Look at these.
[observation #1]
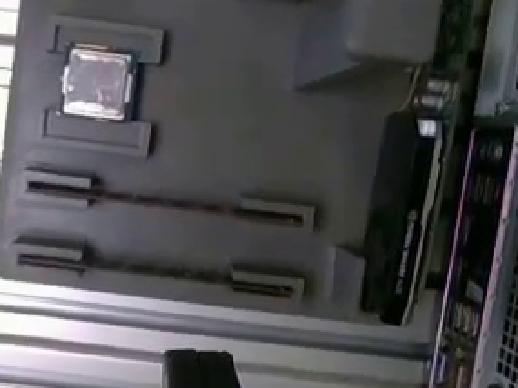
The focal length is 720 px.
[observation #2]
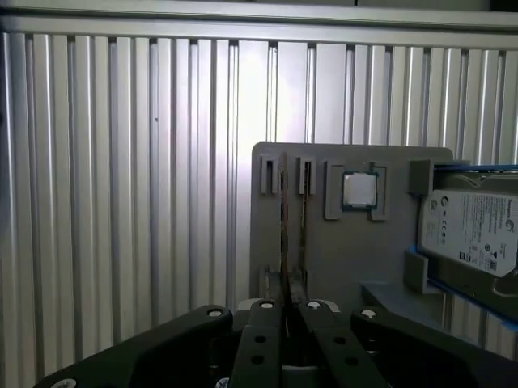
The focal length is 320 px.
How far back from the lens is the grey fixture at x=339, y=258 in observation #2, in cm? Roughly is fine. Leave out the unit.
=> 32
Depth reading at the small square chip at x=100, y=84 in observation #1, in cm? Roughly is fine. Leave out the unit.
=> 34
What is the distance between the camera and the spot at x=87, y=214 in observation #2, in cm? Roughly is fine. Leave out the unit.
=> 32
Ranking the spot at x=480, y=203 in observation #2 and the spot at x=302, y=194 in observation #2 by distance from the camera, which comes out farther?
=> spot at x=302, y=194 in observation #2
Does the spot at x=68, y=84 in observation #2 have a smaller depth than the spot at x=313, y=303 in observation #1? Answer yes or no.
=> yes
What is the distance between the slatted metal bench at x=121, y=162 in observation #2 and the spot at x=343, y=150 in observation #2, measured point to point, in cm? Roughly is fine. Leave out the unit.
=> 22
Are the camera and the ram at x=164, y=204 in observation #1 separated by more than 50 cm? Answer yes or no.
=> no
